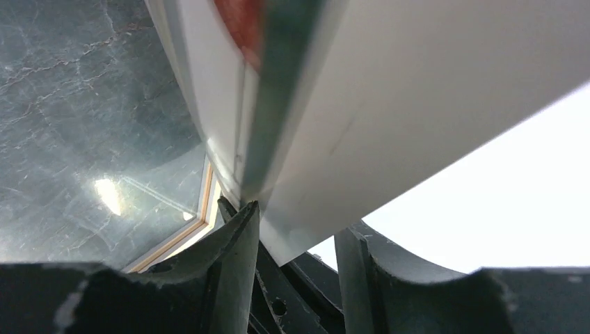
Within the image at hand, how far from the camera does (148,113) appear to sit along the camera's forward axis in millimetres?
275

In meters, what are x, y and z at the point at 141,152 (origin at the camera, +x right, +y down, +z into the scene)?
(-0.152, -0.015, 0.288)

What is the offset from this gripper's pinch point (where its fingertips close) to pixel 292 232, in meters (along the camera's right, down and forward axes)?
(-0.002, 0.014, 0.002)

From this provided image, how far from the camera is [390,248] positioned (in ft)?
0.283

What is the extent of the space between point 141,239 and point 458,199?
526mm

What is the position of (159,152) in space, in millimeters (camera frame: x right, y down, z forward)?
(-145, -17, 310)

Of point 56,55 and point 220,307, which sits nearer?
point 220,307

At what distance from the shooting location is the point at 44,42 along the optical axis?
0.587ft

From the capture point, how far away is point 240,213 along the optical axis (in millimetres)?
120

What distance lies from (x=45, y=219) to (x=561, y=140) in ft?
2.078

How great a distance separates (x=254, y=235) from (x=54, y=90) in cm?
17.7

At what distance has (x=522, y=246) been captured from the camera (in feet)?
1.772

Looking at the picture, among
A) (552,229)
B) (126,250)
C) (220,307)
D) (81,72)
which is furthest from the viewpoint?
(552,229)

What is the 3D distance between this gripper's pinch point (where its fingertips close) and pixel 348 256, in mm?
54

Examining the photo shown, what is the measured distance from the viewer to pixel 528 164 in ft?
1.594

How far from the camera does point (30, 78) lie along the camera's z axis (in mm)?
180

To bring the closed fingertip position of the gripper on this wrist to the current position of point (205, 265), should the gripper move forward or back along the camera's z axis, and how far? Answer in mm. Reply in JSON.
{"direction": "back", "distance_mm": 78}

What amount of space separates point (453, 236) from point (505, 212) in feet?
0.340

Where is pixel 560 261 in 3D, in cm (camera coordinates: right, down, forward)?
(45.2, 16.2, 51.8)

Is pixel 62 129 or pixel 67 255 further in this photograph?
pixel 67 255

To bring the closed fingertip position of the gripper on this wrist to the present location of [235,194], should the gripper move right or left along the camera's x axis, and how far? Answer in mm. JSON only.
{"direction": "left", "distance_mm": 36}

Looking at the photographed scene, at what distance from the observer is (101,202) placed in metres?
0.269

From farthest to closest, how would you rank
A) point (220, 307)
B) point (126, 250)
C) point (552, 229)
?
point (552, 229) → point (126, 250) → point (220, 307)

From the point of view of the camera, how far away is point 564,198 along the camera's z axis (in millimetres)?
482

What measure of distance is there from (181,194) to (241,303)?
12.24 inches
